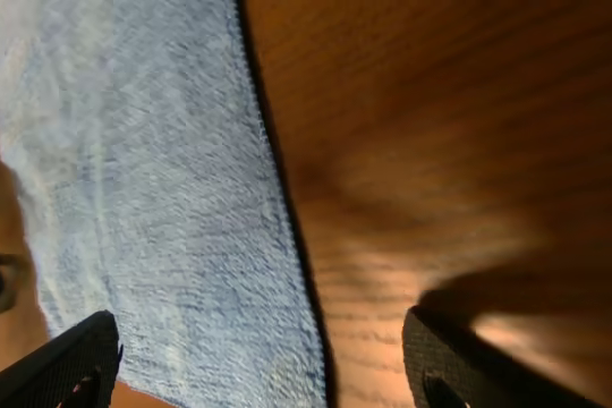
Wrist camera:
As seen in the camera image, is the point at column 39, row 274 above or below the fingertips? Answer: above
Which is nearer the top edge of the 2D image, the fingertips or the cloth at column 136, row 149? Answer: the cloth at column 136, row 149
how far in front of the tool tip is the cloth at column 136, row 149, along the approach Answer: 0.090 m
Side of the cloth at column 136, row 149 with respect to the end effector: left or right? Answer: left
